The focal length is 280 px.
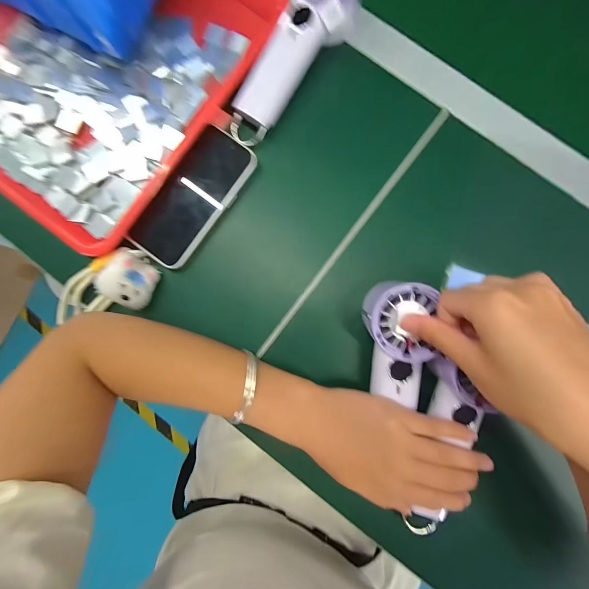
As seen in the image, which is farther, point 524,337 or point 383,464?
point 383,464

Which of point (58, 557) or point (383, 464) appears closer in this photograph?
point (58, 557)

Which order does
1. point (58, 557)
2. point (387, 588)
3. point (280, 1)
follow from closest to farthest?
point (58, 557), point (280, 1), point (387, 588)

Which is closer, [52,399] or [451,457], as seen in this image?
[52,399]

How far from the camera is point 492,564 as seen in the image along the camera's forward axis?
1.009 ft

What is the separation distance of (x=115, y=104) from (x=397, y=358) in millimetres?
382

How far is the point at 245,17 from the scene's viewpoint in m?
0.301

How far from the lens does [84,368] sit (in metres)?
0.228

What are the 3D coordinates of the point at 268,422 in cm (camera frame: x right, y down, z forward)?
(-2.2, 10.8, 23.9)

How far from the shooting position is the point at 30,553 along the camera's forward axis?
0.140 meters

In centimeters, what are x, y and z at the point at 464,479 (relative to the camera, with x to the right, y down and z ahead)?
(14.4, 15.7, 23.8)

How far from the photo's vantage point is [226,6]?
30.0 centimetres

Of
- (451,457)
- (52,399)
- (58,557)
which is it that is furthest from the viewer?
(451,457)

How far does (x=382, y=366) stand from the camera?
0.250 metres

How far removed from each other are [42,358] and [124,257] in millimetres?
105

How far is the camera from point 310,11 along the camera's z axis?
0.264 meters

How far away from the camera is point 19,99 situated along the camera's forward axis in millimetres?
302

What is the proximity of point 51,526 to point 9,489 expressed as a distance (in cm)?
3.0

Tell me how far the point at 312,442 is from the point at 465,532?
0.258 metres

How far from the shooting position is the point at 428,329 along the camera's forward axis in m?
0.209

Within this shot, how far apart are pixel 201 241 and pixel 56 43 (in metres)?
0.260

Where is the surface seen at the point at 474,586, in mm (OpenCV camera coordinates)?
(198, 322, 311)

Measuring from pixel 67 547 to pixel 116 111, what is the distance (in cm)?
36.8
